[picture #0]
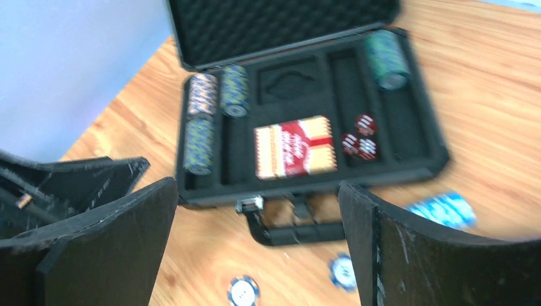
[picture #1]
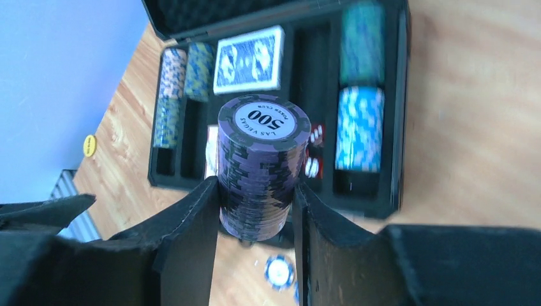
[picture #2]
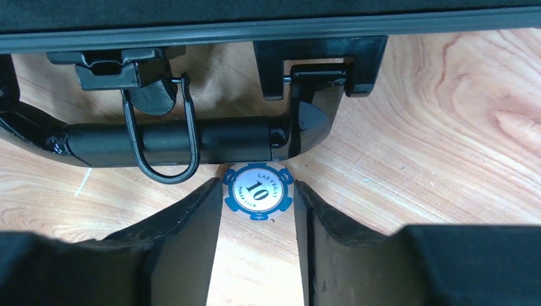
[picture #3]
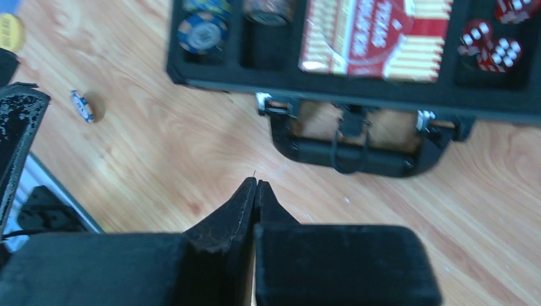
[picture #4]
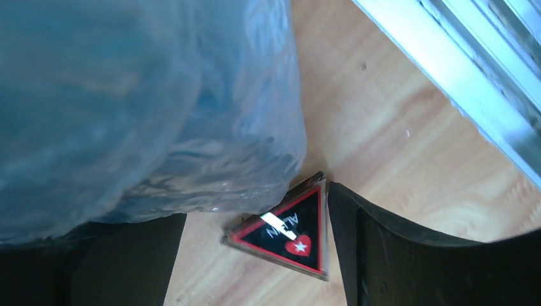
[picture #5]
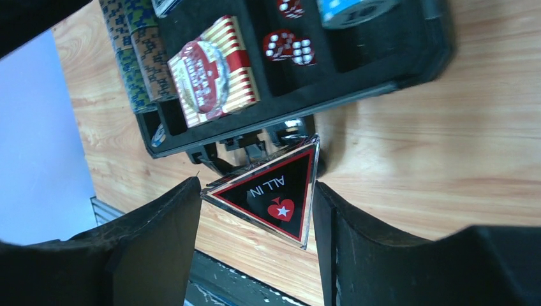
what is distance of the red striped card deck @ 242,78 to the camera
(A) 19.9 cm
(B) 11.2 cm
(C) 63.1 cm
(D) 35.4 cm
A
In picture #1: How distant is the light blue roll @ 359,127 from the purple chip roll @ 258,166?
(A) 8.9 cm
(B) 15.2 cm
B
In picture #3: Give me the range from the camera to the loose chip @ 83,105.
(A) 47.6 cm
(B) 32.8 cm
B
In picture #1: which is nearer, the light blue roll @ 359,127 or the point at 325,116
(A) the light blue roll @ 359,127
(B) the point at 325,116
A
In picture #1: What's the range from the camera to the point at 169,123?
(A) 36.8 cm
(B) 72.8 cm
A
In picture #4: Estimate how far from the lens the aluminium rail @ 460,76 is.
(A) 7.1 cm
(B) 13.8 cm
B
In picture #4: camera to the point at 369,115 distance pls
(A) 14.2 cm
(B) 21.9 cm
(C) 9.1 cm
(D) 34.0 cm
A
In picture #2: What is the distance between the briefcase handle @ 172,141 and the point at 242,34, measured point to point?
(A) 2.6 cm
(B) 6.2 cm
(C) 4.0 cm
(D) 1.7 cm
B
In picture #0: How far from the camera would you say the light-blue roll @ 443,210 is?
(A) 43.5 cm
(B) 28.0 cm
B
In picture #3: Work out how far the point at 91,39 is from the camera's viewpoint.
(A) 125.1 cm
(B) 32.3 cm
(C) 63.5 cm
B
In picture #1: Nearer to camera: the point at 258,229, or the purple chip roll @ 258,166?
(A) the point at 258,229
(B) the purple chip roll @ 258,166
B
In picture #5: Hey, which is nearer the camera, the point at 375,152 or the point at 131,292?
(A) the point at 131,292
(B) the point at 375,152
A
